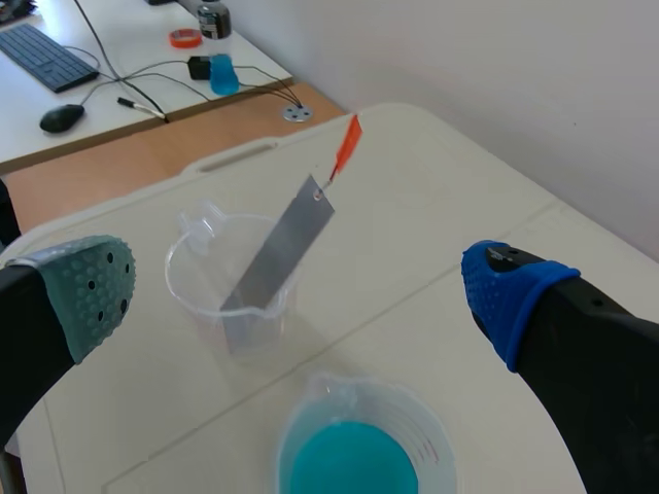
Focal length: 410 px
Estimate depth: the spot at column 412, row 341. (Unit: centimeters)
33.9 centimeters

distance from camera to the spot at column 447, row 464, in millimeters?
208 millimeters

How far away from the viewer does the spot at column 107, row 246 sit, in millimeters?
98 millimeters

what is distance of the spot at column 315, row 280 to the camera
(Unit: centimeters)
37.5 centimeters

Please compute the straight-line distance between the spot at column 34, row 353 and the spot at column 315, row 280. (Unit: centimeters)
29.9 centimeters

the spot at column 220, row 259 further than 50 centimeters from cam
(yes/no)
No

